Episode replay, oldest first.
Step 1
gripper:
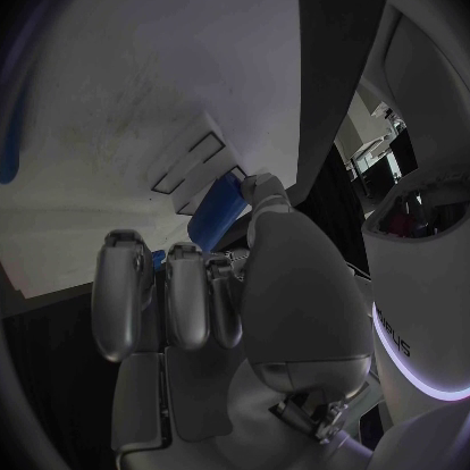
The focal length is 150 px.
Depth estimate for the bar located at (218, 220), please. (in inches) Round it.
The depth is 5 inches.
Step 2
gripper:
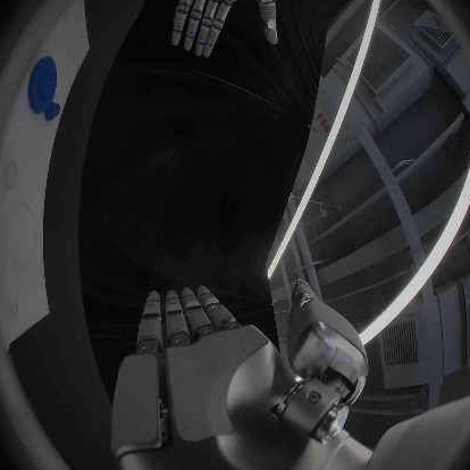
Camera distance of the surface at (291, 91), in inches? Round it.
32 inches.
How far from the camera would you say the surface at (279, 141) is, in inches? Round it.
It's 34 inches away.
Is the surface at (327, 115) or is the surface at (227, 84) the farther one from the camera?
The surface at (327, 115) is more distant.
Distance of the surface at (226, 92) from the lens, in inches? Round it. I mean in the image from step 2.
About 25 inches.
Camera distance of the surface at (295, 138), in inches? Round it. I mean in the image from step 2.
Close to 36 inches.
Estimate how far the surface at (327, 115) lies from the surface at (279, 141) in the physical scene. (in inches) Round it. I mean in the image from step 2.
My estimate is 69 inches.
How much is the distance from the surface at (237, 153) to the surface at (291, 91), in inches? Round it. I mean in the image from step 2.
~22 inches
